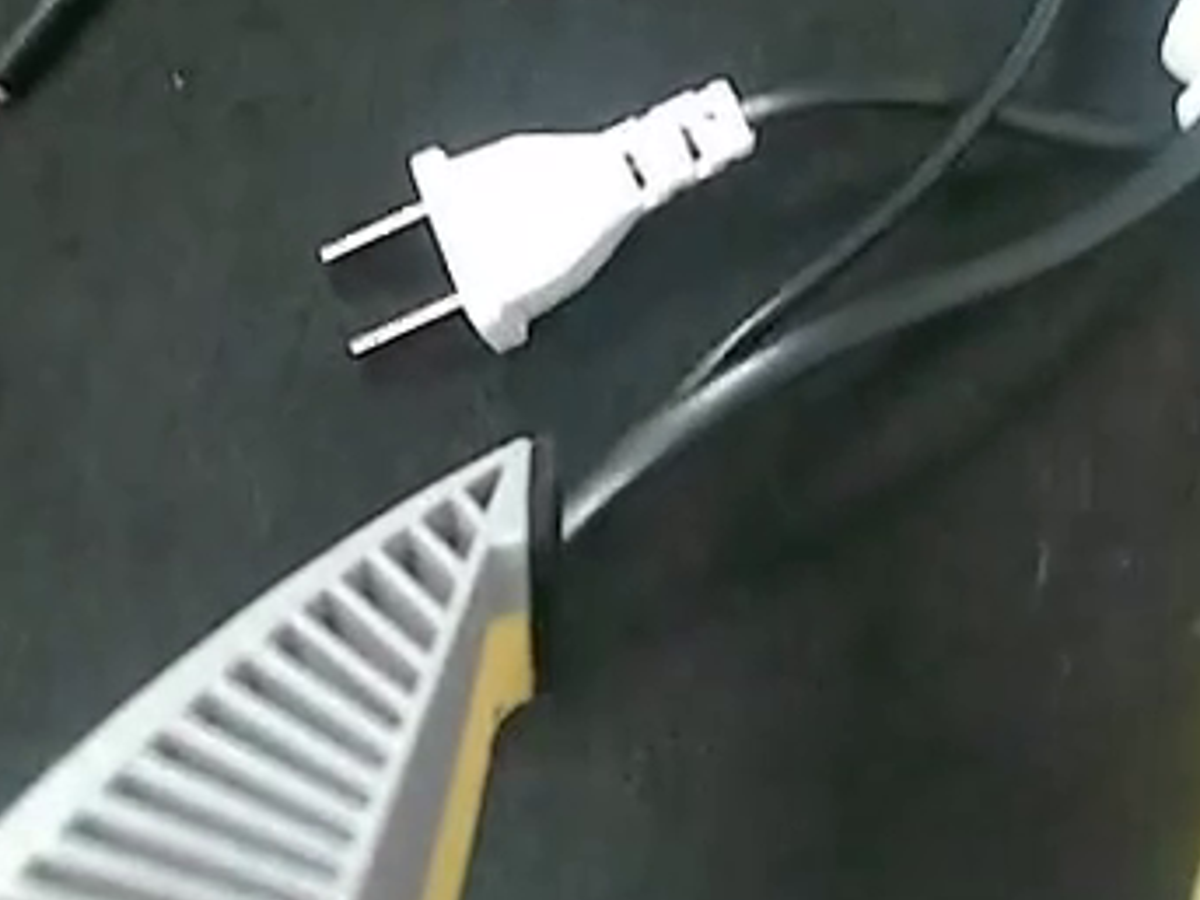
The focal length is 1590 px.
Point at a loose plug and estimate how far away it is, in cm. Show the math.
Location: (547, 211)
Edge pixels: (523, 136), (562, 303)
Span in the image = √((562 - 523)² + (303 - 136)²) = 171 px
Actual span ≈ 2.0 cm
Depth = focal length · actual span / span in the image = 1590 · 2.0 / 171 = 18.6 cm
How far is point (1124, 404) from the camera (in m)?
0.186
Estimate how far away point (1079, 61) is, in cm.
20.2
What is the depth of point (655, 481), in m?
0.182
